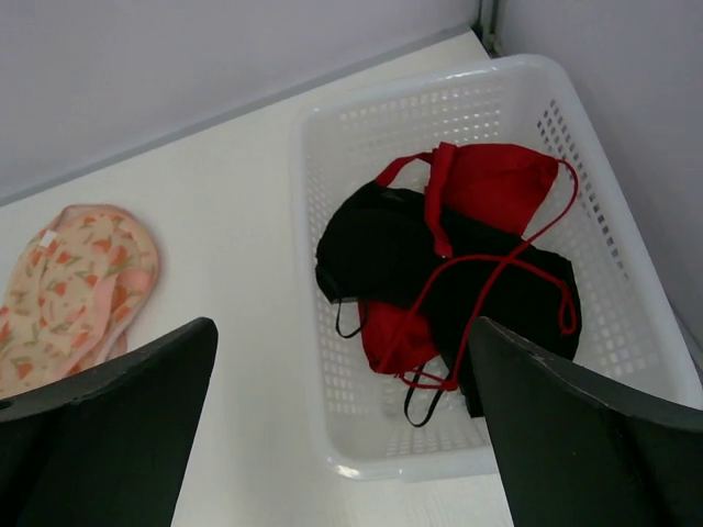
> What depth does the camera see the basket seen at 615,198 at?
332 mm.
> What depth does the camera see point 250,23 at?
517 mm.
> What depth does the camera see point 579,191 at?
371 mm.
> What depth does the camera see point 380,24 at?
568 mm.
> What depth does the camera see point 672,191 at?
378 mm.
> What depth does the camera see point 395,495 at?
379 mm.
